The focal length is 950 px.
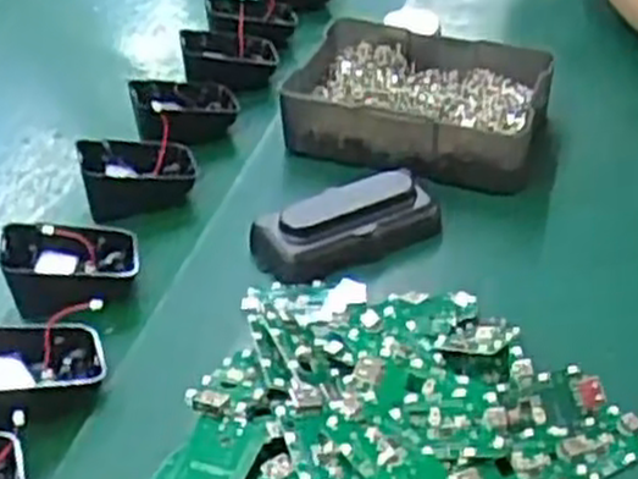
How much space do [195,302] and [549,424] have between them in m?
0.199

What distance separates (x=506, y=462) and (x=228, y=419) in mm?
123

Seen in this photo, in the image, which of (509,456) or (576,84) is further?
(576,84)

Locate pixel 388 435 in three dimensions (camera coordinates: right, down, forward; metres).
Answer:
(0.030, 0.084, 0.407)

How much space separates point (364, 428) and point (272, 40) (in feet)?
1.351

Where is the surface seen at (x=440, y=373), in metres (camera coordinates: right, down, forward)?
(0.056, 0.061, 0.433)

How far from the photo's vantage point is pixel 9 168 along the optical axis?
0.649m

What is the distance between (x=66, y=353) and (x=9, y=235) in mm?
89

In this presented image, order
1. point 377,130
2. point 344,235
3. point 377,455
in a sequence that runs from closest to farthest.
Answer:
point 377,455, point 344,235, point 377,130

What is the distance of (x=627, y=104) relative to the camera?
66.4cm

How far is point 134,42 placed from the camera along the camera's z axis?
0.793 m

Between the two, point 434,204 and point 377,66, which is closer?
point 434,204

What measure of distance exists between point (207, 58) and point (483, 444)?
1.269ft

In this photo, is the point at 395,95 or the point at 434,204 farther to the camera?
the point at 395,95

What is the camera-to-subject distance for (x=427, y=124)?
1.881 feet

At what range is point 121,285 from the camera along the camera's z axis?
0.537m

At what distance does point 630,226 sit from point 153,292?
0.284 metres

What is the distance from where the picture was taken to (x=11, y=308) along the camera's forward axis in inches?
21.09

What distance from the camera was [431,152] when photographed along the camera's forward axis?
0.586 m

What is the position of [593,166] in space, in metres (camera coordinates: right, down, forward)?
(0.179, -0.047, 0.607)

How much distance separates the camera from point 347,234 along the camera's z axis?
21.01 inches

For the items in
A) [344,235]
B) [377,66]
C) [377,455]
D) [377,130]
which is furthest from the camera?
[377,66]

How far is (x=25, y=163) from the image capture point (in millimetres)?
652
